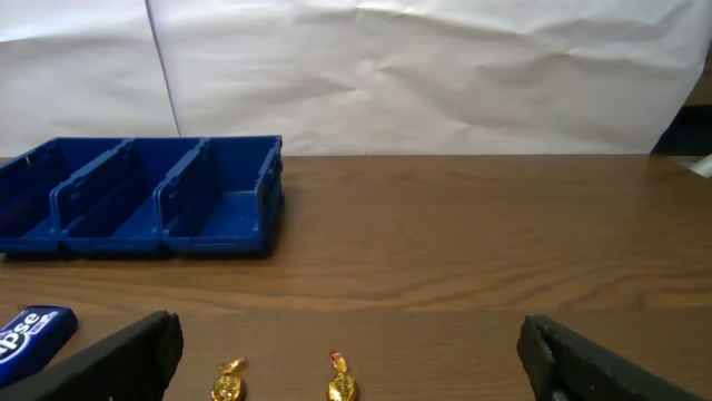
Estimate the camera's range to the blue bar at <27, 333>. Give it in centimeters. 27.1 cm
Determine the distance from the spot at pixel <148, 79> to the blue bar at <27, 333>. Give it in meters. 0.404 m
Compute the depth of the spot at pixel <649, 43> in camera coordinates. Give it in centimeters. 52.8 cm
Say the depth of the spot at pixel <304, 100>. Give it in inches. 22.3 in
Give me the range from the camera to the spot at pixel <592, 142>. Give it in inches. 24.1 in
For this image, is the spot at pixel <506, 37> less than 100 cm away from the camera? yep
